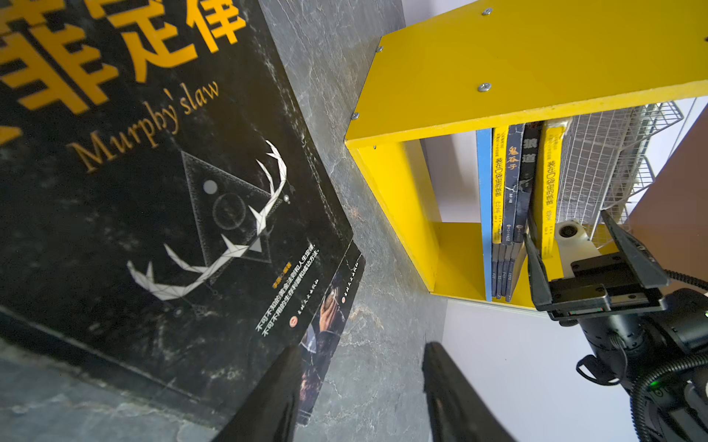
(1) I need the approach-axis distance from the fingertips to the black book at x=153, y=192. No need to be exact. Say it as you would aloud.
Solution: three centimetres
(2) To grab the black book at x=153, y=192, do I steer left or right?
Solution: left
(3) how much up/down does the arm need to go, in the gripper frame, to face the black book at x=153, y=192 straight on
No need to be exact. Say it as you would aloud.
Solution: up by five centimetres
